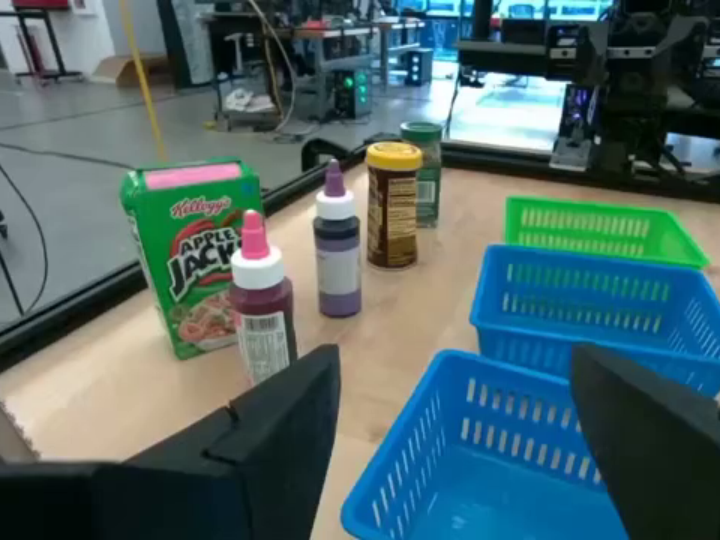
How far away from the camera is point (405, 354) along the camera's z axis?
0.344 metres

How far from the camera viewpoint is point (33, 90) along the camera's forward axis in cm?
569.2

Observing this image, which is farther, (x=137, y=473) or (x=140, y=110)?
(x=140, y=110)

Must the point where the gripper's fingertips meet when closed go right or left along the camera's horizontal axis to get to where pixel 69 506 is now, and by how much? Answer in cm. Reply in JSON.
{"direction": "left", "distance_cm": 4.3}

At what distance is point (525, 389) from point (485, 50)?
41.89 inches

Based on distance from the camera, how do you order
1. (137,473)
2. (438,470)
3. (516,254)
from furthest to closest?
(516,254) → (438,470) → (137,473)

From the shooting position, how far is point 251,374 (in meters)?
0.295

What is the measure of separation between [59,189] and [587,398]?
3.645 m

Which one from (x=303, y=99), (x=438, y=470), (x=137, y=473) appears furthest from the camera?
(x=303, y=99)

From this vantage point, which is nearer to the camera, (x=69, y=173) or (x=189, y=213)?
(x=189, y=213)

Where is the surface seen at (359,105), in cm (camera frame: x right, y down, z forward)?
(0.5, -161.6, 482.2)

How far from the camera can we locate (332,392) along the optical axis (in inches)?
3.78

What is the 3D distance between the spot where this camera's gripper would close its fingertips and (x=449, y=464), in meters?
0.178

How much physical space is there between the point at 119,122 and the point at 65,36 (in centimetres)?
206.3

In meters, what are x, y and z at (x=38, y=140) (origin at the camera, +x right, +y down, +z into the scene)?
(-2.597, -1.052, 4.199)

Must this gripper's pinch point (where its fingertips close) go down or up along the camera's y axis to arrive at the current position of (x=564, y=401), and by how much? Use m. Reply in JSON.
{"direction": "down", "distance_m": 0.044}

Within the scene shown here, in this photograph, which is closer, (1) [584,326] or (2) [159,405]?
(2) [159,405]

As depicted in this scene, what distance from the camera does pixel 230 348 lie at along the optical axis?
1.170 ft

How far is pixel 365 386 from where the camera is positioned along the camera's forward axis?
0.318m

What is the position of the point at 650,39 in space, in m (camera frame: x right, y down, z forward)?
(0.279, -0.222, 0.440)

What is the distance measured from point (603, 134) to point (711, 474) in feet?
2.207

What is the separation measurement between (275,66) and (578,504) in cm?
503.5

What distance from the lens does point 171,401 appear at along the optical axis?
0.313 m

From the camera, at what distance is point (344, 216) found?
0.348 meters

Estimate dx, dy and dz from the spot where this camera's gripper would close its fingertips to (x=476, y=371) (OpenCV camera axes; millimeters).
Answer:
(40, 33, 140)

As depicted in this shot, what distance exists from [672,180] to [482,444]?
1.733ft

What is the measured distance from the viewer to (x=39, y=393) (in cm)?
32.4
